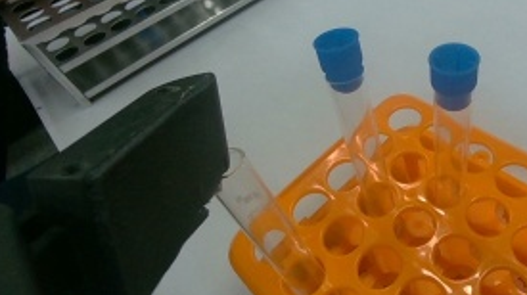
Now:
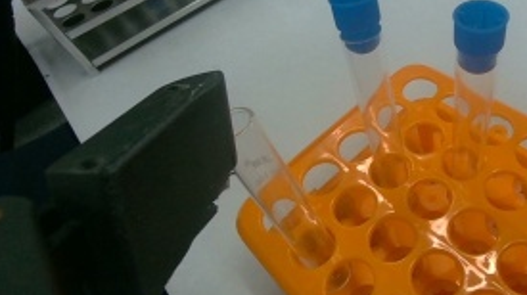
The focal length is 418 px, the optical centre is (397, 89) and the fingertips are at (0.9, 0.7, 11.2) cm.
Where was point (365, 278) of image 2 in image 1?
out of view
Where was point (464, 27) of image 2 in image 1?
[439, 70]
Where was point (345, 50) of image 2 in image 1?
[330, 90]
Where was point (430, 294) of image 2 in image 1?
out of view
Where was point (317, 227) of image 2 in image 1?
[307, 256]
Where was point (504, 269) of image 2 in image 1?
[486, 293]
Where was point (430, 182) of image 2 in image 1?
[415, 210]
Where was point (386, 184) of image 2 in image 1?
[373, 213]
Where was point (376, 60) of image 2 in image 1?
[360, 98]
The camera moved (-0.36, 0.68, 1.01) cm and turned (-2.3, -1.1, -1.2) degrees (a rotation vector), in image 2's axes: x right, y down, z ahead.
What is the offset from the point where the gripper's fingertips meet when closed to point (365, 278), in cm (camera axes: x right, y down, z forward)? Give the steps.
Match in image 1: out of view, so can't triangulate
Depth by eye ≈ 15.7 cm
Right of the camera = (x - centre x) * depth / focal length = (365 - 397) * 15.7 / 418 = -1.2 cm
Down from the camera = (y - centre y) * depth / focal length = (278 - 89) * 15.7 / 418 = 7.1 cm
Offset = (right, down, depth) - fingertips = (-1.2, 7.1, 15.7) - (0.9, 0.7, 11.2) = (-2.1, 6.4, 4.5) cm
If I closed now, would that point be between the fingertips? no
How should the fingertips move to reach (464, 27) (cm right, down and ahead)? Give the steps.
Match in image 1: (439, 70)
Lens distortion: small
Corrected for the turn = (439, 70) rotated by (2.3, 1.1, 1.2) degrees = (448, 54)
Disparity in y = 54 - 27 = 27 px
Pixels from centre = 54 - 89 = -35 px
Depth = (focal length * move down - pixels from centre * move ahead) / disparity = (418 * 0.68 - (-35) * 1.01) / 27 = (284.24 - (-35.35)) / 27 = 319.59 / 27 = 11.8 cm
Right of the camera = (x - centre x) * depth / focal length = (464 - 397) * 11.8 / 418 = 1.9 cm
Down from the camera = (y - centre y) * depth / focal length = (27 - 89) * 11.8 / 418 = -1.8 cm
Offset = (right, down, depth) - fingertips = (1.9, -1.8, 11.8) - (0.9, 0.7, 11.2) = (1.0, -2.5, 0.6) cm
If I closed now, would that point be between the fingertips? no
